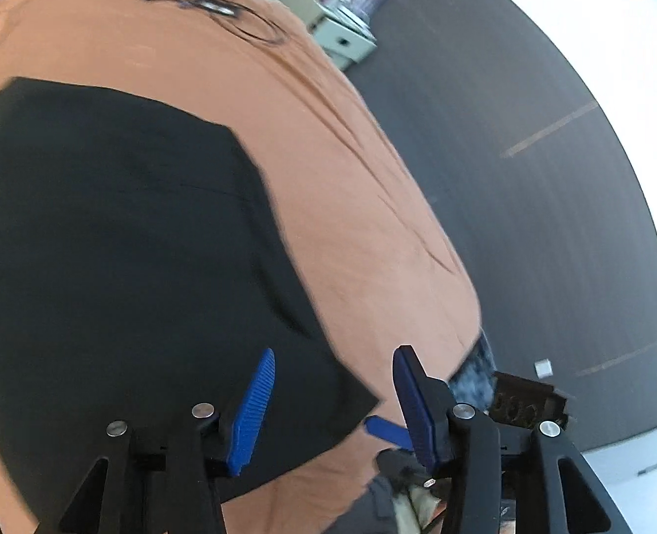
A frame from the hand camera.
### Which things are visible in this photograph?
Gripper fingers, dark cloth, orange-toned sheet, cable, floor

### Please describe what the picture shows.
A black gripper with blue finger pads is held above a black cloth lying on a peach-orange fabric surface, with a dark floor beyond it.

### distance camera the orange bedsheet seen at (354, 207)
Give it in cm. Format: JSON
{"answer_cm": 43.9}

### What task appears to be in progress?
The gripper appears to be positioned to handle or fold a piece of fabric.

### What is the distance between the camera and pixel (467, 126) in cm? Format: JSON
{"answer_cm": 115.3}

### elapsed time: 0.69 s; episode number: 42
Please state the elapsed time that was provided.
The elapsed time provided is 0.69 s.

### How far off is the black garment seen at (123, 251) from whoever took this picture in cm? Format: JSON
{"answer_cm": 19.0}

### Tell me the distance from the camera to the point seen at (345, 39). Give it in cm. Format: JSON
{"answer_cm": 110.6}

